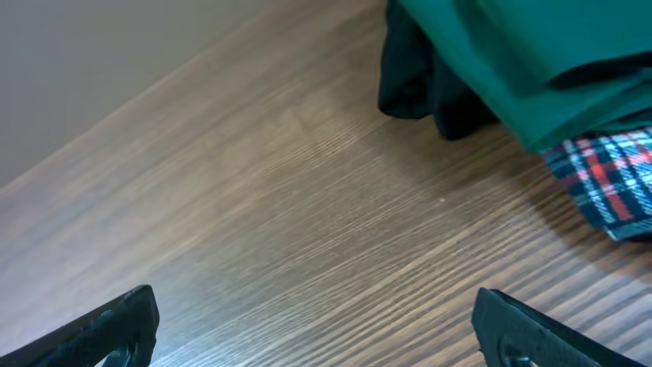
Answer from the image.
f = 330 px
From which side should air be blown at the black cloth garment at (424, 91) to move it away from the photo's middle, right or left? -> left
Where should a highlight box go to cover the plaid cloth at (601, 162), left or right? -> right
